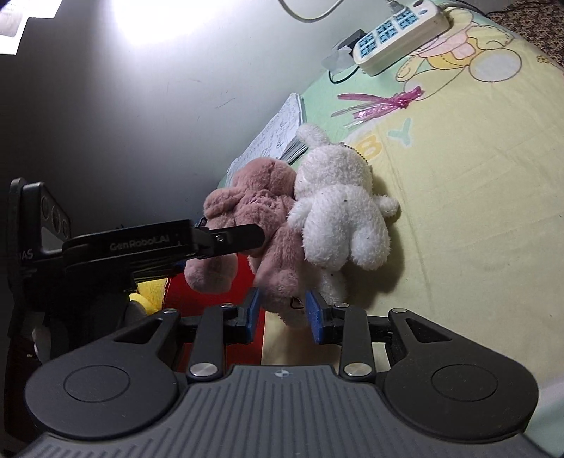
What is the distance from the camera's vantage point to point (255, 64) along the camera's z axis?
48.9 centimetres

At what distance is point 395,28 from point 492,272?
1.160ft

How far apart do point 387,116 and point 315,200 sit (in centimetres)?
16.5

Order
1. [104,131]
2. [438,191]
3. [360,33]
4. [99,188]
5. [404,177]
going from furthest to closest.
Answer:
1. [99,188]
2. [104,131]
3. [360,33]
4. [404,177]
5. [438,191]

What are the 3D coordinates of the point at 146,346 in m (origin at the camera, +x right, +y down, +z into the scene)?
(-0.038, 0.033, 0.061)

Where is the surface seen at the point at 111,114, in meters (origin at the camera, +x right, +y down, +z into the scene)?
(-0.489, -0.328, 0.584)

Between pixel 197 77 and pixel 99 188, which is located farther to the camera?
pixel 99 188

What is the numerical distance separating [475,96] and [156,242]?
294 mm

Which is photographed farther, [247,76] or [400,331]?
[247,76]

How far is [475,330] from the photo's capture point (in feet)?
0.409

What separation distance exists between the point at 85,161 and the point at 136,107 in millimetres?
372

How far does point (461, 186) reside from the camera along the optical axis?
0.173 metres

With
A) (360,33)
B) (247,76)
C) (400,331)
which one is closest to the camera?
(400,331)

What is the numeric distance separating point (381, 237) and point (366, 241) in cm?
1.3

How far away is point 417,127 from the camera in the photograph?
234 millimetres

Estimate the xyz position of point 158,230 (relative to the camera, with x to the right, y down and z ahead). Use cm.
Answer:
(-7.0, 0.1, 13.7)

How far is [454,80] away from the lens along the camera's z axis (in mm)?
205

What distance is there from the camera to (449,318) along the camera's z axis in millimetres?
144

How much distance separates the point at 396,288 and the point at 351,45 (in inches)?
16.25

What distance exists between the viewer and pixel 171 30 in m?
0.409

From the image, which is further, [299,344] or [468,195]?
[299,344]

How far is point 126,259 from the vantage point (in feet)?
0.400

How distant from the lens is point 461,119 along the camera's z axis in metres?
0.189
